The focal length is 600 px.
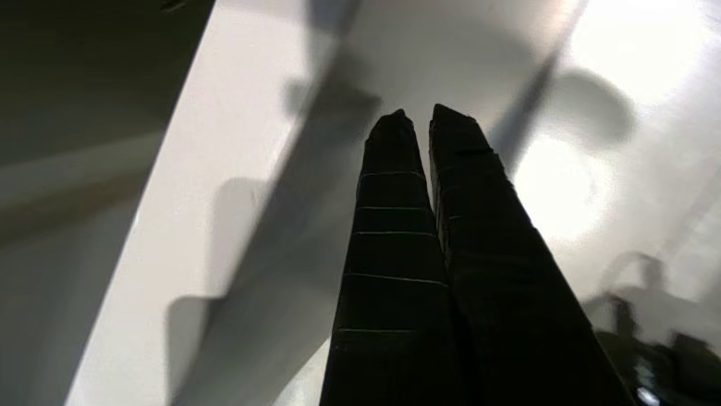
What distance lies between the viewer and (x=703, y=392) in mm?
714

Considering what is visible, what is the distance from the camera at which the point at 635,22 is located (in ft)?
2.327

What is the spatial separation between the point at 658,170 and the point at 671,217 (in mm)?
63

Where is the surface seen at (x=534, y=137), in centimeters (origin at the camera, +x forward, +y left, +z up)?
(78.2, -22.8, 8.7)

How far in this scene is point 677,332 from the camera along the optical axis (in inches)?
30.72

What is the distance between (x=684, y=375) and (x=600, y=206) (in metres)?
0.228

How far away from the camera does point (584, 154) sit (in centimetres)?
76.8

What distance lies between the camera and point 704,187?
2.385ft

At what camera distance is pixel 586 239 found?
794 mm

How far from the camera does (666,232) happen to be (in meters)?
0.757

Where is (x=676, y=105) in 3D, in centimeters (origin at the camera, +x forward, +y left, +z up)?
(71.6, -38.6, 11.9)

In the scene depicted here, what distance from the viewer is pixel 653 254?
0.768m

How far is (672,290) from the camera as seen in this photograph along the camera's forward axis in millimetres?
771

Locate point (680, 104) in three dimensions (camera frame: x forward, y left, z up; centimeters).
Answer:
(71.5, -39.1, 12.0)
